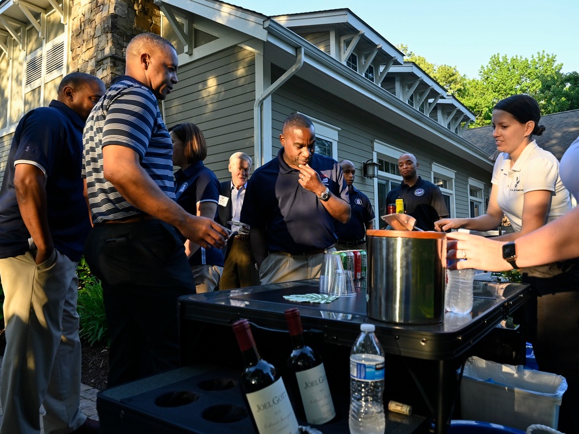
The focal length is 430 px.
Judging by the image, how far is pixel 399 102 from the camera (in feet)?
30.0

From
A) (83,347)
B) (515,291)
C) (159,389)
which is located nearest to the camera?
(159,389)

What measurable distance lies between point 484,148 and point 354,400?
71.6 feet

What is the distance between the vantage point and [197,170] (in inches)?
138

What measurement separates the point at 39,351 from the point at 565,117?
86.8ft

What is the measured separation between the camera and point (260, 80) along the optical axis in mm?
6729

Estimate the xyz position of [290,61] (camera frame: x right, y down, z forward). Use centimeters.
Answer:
(1, -250, 693)

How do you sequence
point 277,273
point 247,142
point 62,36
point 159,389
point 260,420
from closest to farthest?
point 260,420 → point 159,389 → point 277,273 → point 247,142 → point 62,36

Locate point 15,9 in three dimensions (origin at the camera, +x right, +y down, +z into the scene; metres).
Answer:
(-7.34, -5.58, 11.81)

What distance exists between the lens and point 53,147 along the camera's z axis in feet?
8.25

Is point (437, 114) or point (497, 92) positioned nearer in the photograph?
point (437, 114)

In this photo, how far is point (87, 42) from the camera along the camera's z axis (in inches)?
289

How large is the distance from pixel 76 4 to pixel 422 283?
8.91 metres

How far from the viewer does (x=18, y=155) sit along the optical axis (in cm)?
244

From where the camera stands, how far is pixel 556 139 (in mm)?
20300

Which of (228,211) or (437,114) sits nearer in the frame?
(228,211)

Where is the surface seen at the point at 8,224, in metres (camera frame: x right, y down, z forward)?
(-1.62, 0.05, 2.53)

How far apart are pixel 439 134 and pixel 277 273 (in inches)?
369

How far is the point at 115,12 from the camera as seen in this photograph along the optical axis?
6.60 m

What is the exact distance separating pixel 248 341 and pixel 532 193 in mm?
1801

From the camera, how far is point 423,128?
10454mm

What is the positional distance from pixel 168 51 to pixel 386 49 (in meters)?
9.13

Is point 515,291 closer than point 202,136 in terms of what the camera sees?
Yes
